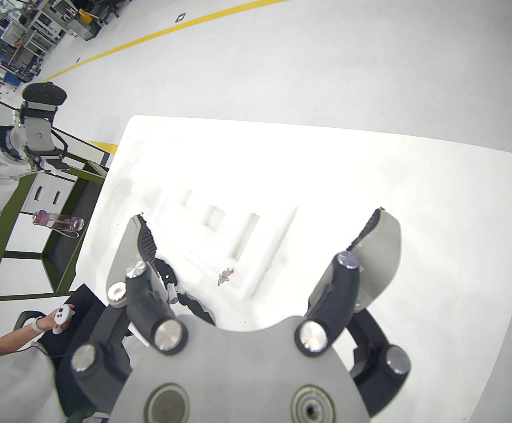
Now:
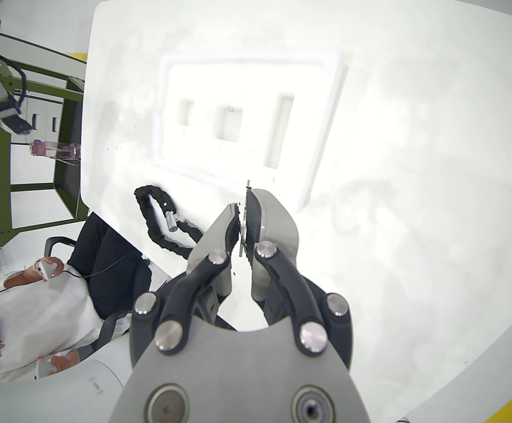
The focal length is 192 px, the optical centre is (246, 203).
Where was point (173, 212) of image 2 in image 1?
[174, 284]
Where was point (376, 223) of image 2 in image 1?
hidden
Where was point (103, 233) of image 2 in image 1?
[86, 309]
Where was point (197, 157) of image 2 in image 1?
[205, 233]
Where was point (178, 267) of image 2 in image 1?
hidden
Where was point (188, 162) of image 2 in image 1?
[196, 237]
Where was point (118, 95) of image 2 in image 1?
[139, 182]
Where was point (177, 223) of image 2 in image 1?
[177, 295]
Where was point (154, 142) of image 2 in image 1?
[169, 220]
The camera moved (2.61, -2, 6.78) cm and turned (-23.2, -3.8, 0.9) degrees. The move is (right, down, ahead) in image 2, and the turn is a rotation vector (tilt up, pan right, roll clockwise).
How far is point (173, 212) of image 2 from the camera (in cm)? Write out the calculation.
Match in image 1: (174, 284)
Lens distortion: small
With the camera's turn undone = (174, 284) rotated by (23.2, 3.8, -0.9) degrees = (194, 202)
Parallax in x = 194 − 173 = 21 px
Pixels from centre = 194 − 246 = -52 px
Depth = (focal length × move right − pixels from centre × move ahead) / parallax = (192 × 2.61 − (-52) × 6.78) / 21 = (501.12 − (-352.56)) / 21 = 853.68 / 21 = 40.7 cm
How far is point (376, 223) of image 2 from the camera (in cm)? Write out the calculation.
Match in image 1: hidden, so can't triangulate
Depth by eye ≈ 25.0 cm
